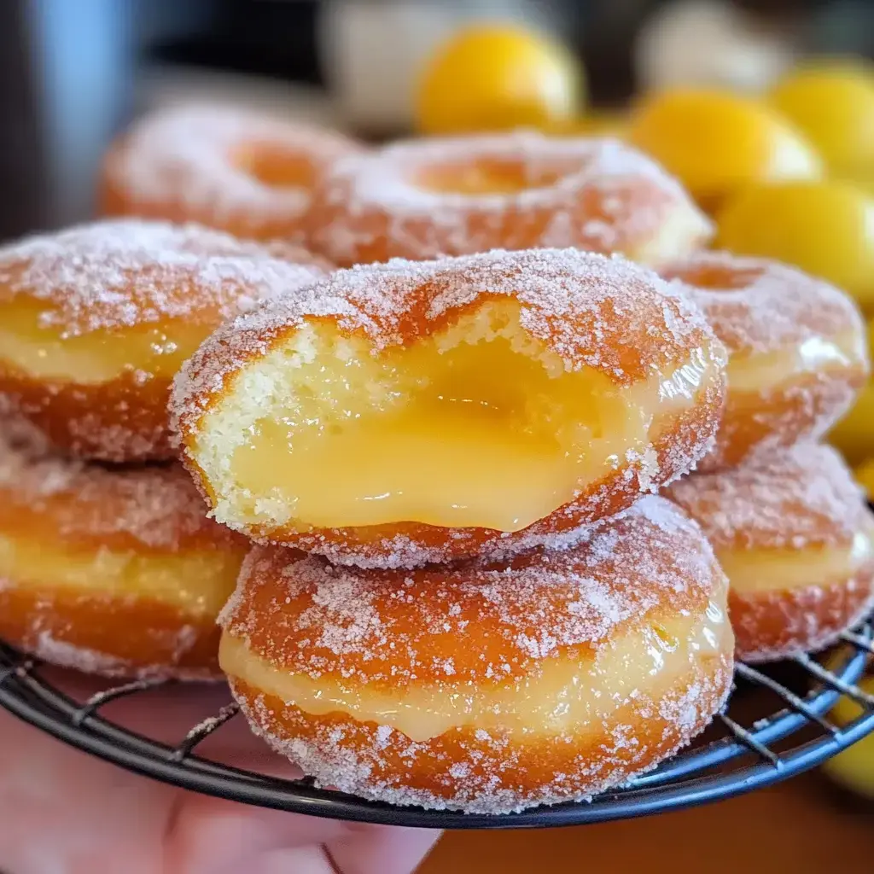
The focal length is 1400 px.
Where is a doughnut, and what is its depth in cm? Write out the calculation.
Location: (447, 406)
Edges: (181, 441), (723, 363)
Span in the image = √((723 − 181)² + (441 − 363)²) = 548 px
Actual span ≈ 9.2 cm
Distance = focal length × actual span / span in the image = 1400 × 9.2 / 548 = 23.5 cm
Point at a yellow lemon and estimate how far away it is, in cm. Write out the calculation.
Location: (719, 141)
Edges: (630, 121), (821, 167)
Span in the image = √((821 − 630)² + (167 − 121)²) = 196 px
Actual span ≈ 6.2 cm
Distance = focal length × actual span / span in the image = 1400 × 6.2 / 196 = 44.3 cm
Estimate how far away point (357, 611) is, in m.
0.239
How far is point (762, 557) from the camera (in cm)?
28.1
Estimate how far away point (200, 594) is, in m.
0.271
